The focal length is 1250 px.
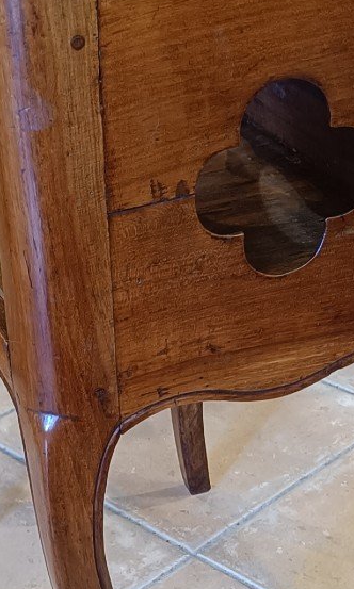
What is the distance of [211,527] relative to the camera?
162 centimetres

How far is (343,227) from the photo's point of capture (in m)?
0.97

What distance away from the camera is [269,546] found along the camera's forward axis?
1.57 m

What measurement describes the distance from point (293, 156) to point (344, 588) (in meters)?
0.57

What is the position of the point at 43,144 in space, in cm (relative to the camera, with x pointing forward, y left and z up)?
(82, 9, 10)

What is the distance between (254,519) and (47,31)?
0.98 metres

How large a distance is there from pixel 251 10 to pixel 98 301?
9.0 inches

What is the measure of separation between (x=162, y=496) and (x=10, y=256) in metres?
0.86

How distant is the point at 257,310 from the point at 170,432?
896 millimetres

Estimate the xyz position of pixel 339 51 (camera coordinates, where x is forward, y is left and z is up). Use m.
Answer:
(0.89, -0.12, 0.17)

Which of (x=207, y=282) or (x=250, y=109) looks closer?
(x=207, y=282)

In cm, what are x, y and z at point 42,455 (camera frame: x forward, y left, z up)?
(93, 10, -12)

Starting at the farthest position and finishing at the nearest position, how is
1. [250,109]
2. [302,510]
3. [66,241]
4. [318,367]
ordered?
[302,510]
[250,109]
[318,367]
[66,241]

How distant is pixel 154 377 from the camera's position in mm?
947

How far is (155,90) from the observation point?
0.84 metres

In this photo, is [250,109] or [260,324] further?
[250,109]

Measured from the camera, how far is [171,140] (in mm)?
864

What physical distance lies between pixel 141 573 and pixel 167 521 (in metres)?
0.11

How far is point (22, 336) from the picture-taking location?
909 mm

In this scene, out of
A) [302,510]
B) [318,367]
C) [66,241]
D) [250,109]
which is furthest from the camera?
[302,510]

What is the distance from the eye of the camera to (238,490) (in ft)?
5.55

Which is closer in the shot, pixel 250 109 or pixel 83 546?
pixel 83 546

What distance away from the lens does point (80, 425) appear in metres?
0.93
